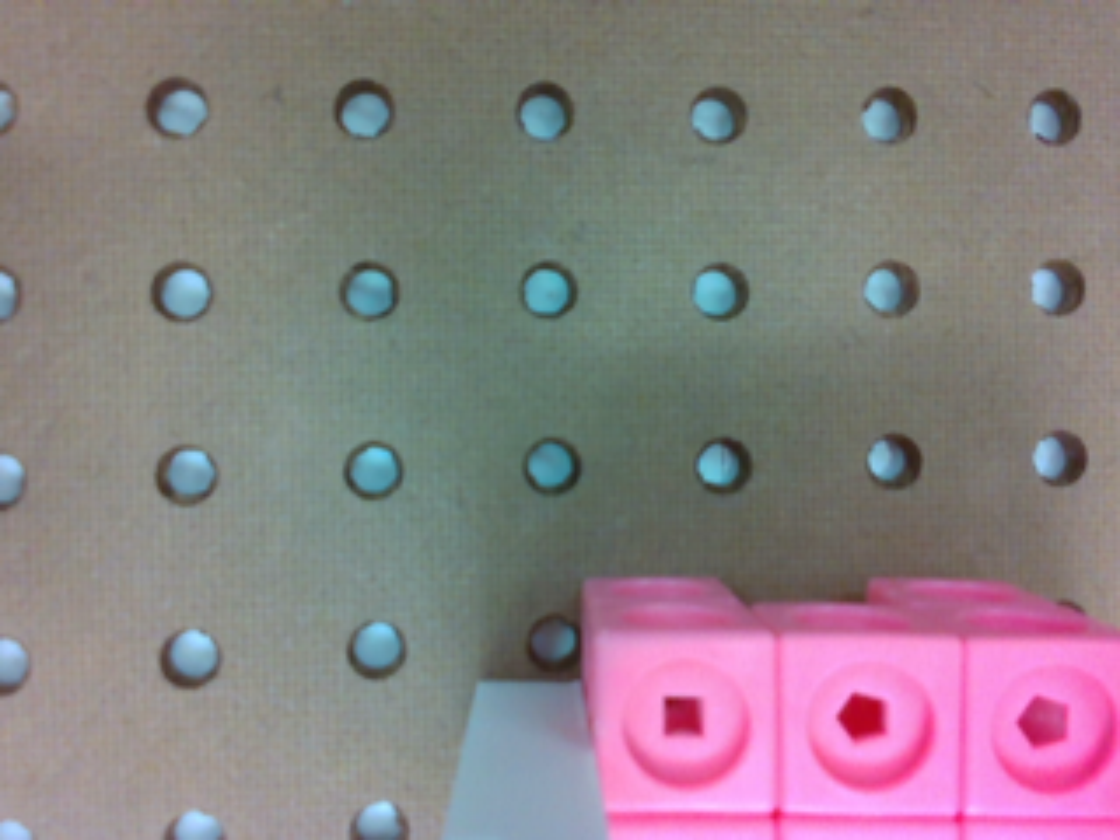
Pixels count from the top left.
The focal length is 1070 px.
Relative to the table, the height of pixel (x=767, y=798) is 1.5 in.
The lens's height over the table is 6.1 in.
